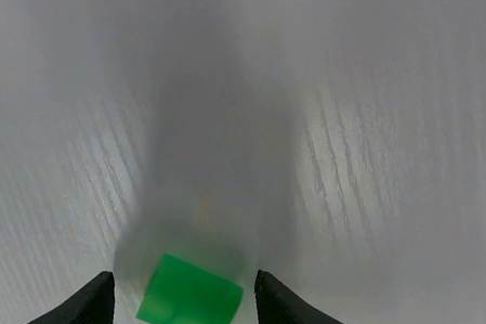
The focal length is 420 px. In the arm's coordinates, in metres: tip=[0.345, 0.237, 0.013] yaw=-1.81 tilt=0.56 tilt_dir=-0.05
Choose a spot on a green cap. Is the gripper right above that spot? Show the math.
Green cap: at (188, 301)
Where the gripper would land: (183, 283)
Gap right in the picture ≈ 0.002 m
Gap up in the picture ≈ -0.004 m
Picture right, in the arm's axes = (cos(yaw), sin(yaw)) = (cos(-1.81), sin(-1.81)) = (-0.237, -0.972)
Picture up, in the arm's axes = (-sin(yaw), cos(yaw)) = (0.972, -0.237)
Move = gap right × picture right + gap up × picture up = 0.002 × (-0.237, -0.972) + (-0.004) × (0.972, -0.237) = (-0.004, -0.001) m
Target = tip + move = (0.345, 0.237) + (-0.004, -0.001) = (0.341, 0.236) m
Distance to move = √((-0.004)² + (-0.001)²) = 0.004 m
Lined up (within 0.02 m)? 0.004 < 0.02, so yes
